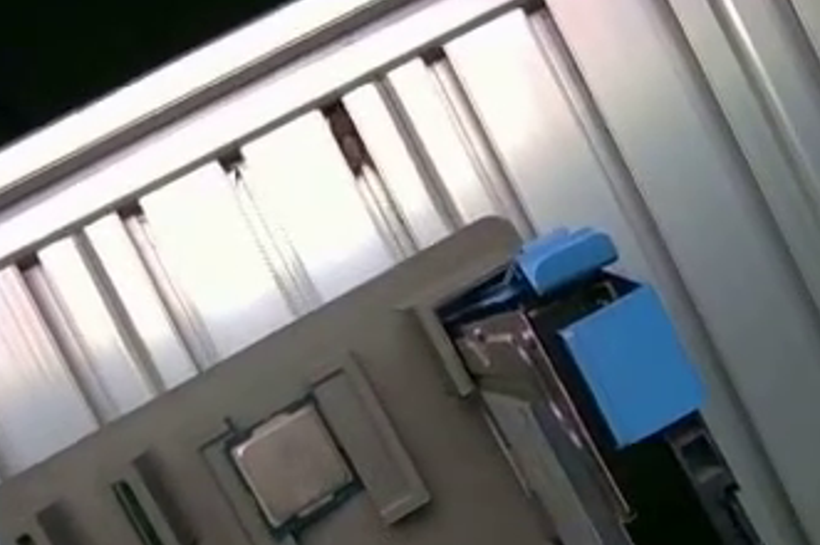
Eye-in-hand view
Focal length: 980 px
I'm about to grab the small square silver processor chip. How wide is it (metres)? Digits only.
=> 0.032
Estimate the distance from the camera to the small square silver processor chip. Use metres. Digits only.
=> 0.332
